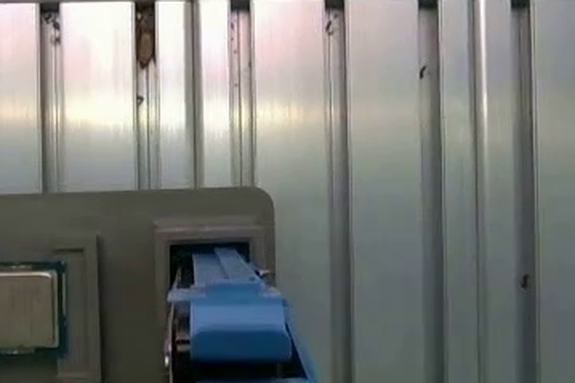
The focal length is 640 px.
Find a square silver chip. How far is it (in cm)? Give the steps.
Location: (15, 298)
Edges: (16, 268), (16, 351)
Size in the image = 351 − 268 = 83 px
Physical size ≈ 3.2 cm
Depth = focal length × physical size ÷ size in the image = 640 × 3.2 ÷ 83 = 24.7 cm
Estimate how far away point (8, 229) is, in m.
0.256
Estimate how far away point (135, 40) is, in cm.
26.9
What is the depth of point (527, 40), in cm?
27.1
